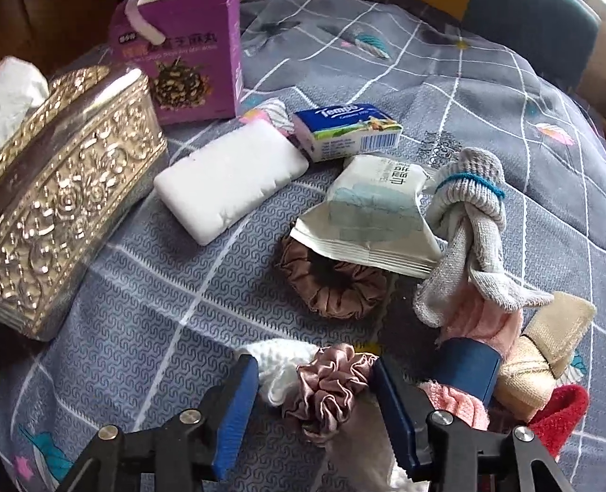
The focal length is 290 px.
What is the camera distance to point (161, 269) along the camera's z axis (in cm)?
16.9

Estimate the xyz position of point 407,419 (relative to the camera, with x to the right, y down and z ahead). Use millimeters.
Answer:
(31, 50, 69)

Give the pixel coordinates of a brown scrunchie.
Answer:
[335, 286]

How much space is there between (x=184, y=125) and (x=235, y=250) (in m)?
0.154

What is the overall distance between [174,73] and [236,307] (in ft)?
0.661

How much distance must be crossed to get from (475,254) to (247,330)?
0.134m

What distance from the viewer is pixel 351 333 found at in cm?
15.6

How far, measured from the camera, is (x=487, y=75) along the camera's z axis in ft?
1.083

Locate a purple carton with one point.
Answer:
(185, 46)

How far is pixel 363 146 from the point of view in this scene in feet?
0.694

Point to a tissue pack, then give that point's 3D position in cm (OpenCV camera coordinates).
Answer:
(344, 133), at (2.9, -8.3, 20.0)

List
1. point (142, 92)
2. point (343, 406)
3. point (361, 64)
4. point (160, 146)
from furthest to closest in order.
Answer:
point (361, 64)
point (160, 146)
point (142, 92)
point (343, 406)

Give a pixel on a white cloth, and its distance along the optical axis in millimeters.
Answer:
(377, 469), 82 millimeters

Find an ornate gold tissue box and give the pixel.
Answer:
(49, 191)

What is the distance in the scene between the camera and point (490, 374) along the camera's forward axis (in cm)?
11.1

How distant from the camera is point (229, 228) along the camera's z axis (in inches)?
7.47

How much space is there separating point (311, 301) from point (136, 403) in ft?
0.387

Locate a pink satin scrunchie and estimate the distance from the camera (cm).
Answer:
(326, 394), 9.7 cm

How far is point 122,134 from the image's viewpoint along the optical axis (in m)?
0.146

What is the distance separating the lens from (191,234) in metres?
0.170

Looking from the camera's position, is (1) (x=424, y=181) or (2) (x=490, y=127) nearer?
(1) (x=424, y=181)

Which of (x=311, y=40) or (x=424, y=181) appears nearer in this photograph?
(x=424, y=181)

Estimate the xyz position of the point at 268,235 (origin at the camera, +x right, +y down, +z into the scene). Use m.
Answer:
(-0.022, -0.007, 0.186)
